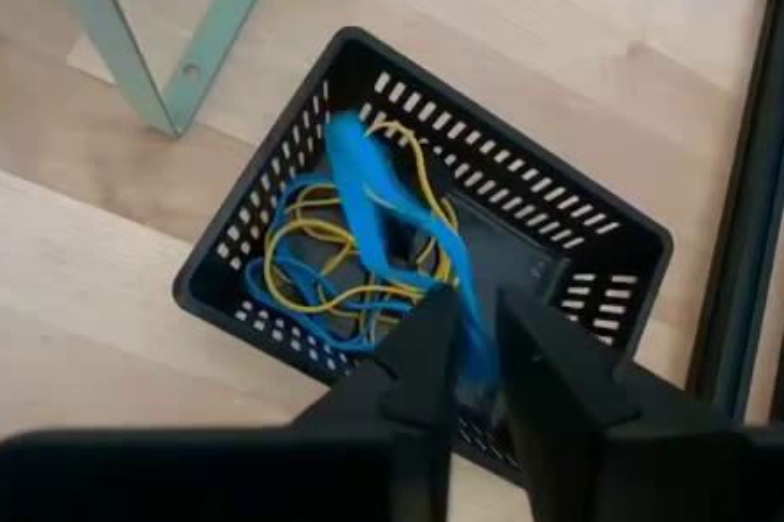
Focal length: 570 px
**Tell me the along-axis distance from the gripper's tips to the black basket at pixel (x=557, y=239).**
14.4 cm

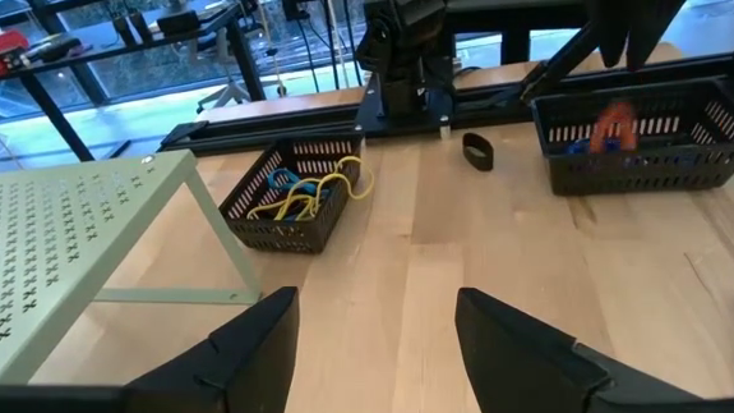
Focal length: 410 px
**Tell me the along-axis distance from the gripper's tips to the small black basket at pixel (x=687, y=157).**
23.6 cm

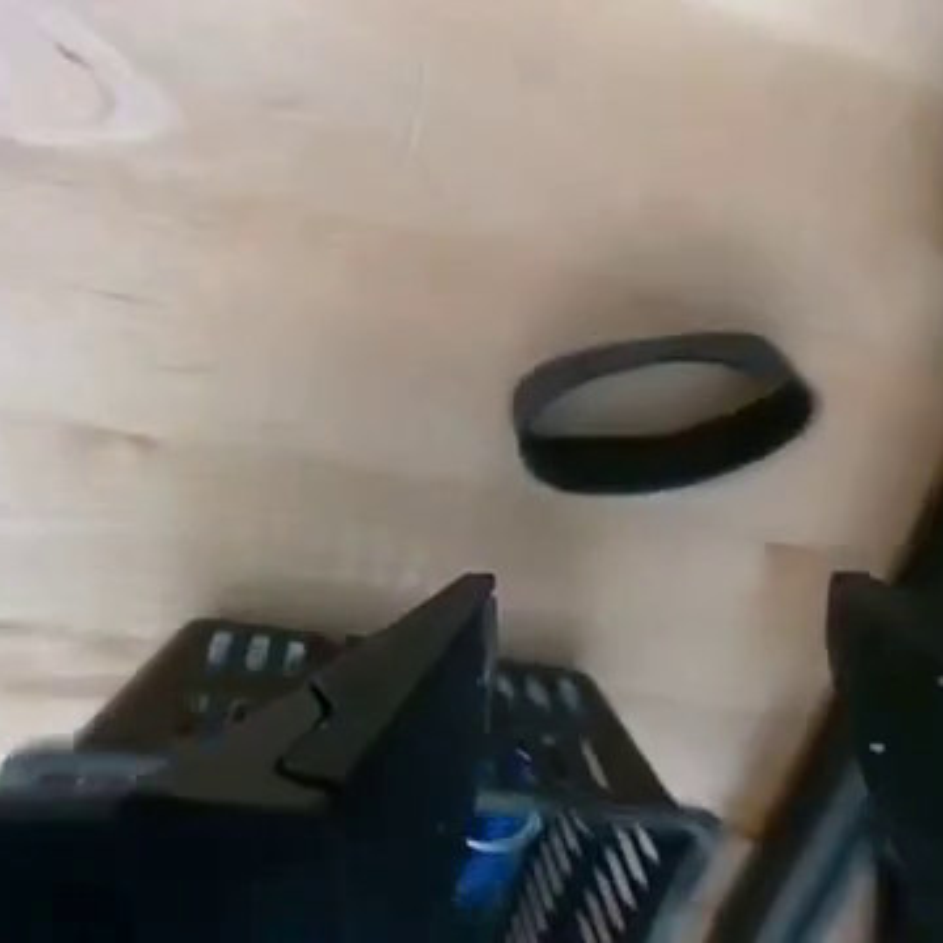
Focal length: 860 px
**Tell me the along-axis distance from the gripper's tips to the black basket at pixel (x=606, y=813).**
1.7 cm

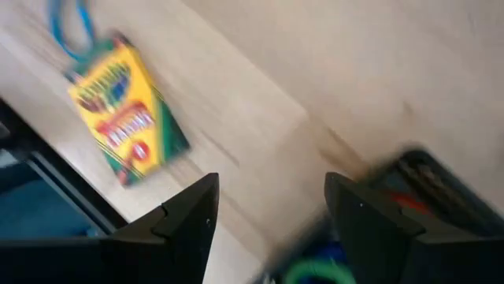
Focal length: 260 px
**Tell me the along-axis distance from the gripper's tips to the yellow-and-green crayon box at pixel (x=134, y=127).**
10.7 cm

